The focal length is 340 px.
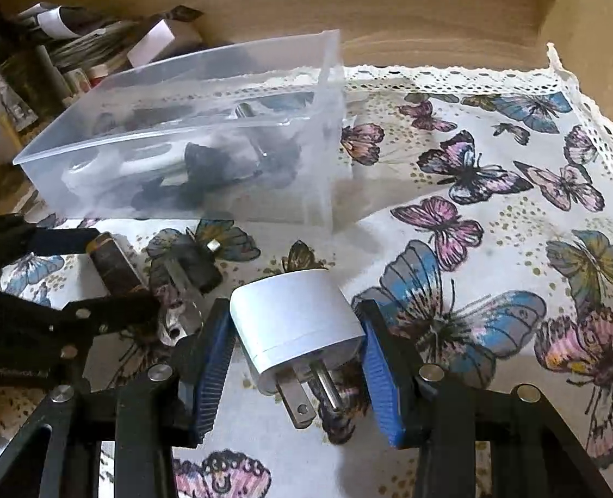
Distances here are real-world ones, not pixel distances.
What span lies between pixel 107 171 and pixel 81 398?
0.171 m

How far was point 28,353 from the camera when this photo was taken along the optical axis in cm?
9.4

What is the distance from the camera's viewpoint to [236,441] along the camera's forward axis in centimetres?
12.2

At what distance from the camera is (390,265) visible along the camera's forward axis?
0.172 m

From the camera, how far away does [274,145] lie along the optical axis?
0.514ft

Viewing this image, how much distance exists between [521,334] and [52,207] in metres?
0.347

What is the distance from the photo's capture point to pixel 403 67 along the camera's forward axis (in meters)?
0.302

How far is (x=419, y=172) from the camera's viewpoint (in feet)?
0.710

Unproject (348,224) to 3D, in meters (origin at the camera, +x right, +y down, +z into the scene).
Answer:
(0.025, -0.014, 0.196)

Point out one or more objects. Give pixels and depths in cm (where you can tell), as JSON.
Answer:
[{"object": "clear plastic bin", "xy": [323, 150]}, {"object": "tube", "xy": [111, 259], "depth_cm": 18.8}, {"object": "white plug adapter", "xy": [302, 335], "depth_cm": 9.6}, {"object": "lace-edged cloth", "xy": [574, 248]}]

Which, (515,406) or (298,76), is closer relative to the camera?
(515,406)

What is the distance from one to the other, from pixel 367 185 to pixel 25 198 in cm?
38.8

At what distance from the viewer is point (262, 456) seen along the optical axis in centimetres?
11.7

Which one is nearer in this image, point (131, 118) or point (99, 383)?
point (99, 383)

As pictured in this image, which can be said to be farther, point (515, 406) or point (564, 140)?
point (564, 140)

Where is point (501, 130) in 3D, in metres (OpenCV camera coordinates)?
(0.163, -0.096, 0.233)

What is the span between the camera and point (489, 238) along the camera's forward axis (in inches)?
6.71

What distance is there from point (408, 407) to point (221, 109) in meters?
0.336
